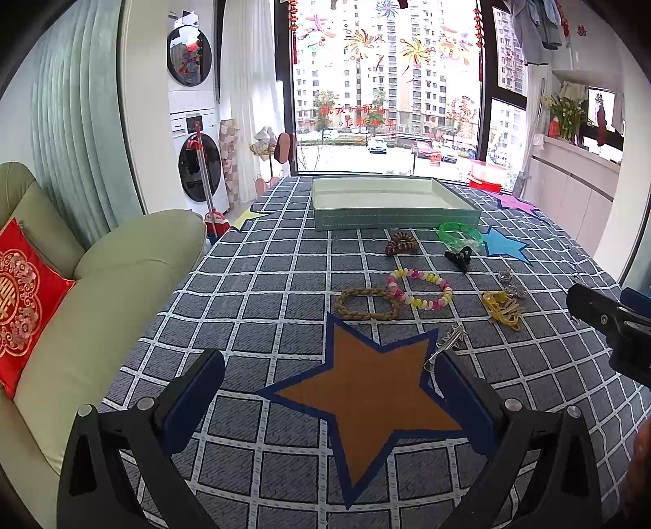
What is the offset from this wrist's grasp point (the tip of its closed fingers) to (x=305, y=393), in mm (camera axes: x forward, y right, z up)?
(41, -16, -50)

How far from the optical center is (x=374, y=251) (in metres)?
0.327

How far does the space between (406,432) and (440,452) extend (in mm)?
30

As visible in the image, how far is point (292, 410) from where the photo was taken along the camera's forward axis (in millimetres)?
159

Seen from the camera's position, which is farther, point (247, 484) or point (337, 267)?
point (337, 267)

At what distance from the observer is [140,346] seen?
19.4cm

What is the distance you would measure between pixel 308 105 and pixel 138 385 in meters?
2.324

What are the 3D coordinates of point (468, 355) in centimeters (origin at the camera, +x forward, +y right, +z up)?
(18.9, 12.4, -6.8)

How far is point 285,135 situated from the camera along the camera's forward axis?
1.640m

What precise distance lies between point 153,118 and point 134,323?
0.889 metres

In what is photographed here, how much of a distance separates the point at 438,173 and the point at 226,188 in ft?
6.190

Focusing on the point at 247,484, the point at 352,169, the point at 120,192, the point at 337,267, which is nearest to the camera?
the point at 247,484

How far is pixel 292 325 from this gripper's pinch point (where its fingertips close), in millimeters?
102

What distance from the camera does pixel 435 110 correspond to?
66.48 inches

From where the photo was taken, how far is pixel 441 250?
329 mm

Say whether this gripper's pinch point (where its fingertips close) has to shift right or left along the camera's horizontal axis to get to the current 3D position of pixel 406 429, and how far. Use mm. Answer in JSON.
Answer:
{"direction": "right", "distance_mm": 54}

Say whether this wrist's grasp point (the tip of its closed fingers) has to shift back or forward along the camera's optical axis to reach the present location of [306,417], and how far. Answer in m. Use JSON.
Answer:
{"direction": "forward", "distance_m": 0.025}

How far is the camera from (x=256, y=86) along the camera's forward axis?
1.586 metres

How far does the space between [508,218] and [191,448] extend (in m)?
0.632

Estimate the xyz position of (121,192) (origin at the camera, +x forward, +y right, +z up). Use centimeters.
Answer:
(64.4, -75.6, 31.5)

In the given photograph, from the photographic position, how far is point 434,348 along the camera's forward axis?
19.9cm

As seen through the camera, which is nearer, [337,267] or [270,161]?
[337,267]

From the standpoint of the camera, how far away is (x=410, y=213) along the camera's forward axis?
365 millimetres

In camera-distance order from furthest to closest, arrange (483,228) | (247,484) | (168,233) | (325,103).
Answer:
(325,103) → (168,233) → (483,228) → (247,484)

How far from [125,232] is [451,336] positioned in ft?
2.768

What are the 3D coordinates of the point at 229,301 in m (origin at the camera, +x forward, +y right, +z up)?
(0.254, -0.106, -0.025)

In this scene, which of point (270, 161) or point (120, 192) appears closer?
point (120, 192)
